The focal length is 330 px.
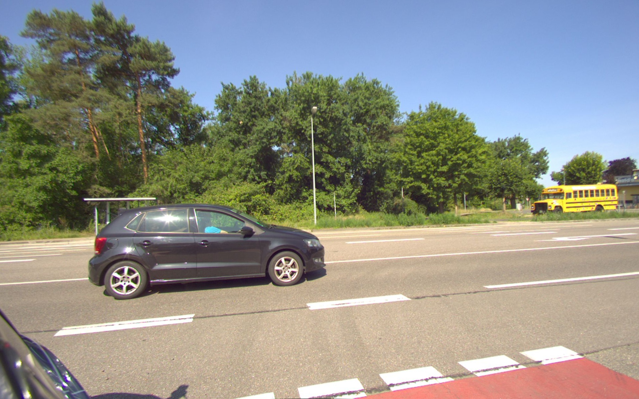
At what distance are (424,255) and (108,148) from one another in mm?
36932

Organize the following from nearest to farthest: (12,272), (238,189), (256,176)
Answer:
(12,272)
(238,189)
(256,176)

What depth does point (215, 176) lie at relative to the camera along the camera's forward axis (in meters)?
27.1

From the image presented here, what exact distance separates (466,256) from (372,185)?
101ft

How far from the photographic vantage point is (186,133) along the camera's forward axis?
41.4 meters

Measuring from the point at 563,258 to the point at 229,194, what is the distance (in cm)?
2031

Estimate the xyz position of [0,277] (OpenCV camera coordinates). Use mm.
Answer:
(-6364, 1553, 6738)

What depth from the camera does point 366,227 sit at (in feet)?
68.5

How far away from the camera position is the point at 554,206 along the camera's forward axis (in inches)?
1180

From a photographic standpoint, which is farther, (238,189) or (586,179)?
(586,179)

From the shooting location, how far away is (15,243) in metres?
18.0

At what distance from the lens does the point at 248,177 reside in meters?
31.4

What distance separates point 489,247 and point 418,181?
17.2 meters

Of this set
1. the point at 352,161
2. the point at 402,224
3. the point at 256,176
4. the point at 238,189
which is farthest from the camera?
the point at 352,161

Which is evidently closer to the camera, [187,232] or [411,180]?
[187,232]

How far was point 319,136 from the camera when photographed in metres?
31.4

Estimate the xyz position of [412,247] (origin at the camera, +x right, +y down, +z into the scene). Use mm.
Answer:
(2934, 1426, 9994)

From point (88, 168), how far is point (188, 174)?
8991mm

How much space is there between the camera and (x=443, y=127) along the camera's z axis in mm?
25703

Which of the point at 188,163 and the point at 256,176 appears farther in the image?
the point at 256,176

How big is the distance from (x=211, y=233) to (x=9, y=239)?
22.6 m

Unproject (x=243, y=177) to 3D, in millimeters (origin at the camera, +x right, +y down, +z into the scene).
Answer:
(-6394, -1846, 29984)

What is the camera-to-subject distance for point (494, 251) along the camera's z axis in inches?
346
